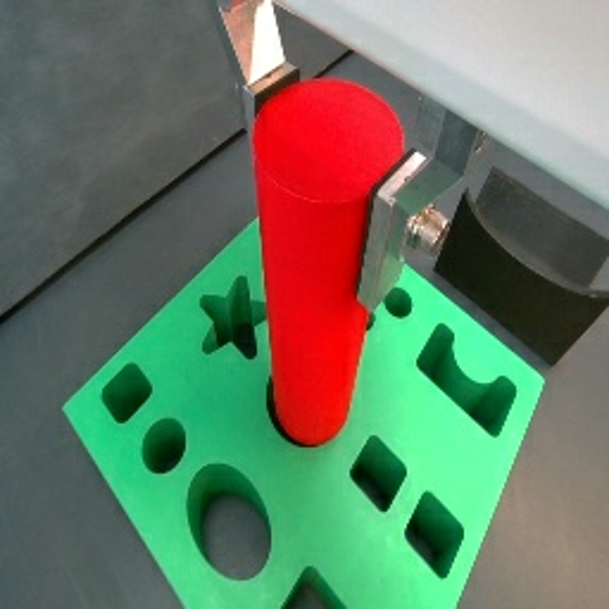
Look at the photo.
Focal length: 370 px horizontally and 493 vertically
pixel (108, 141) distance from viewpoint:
35 cm
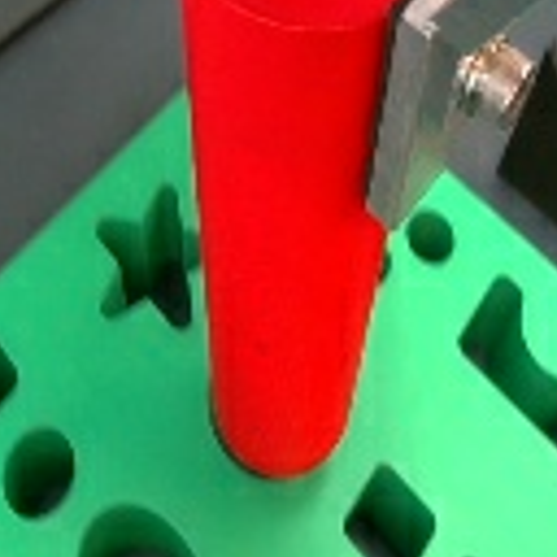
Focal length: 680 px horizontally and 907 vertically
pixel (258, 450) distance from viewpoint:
22 cm
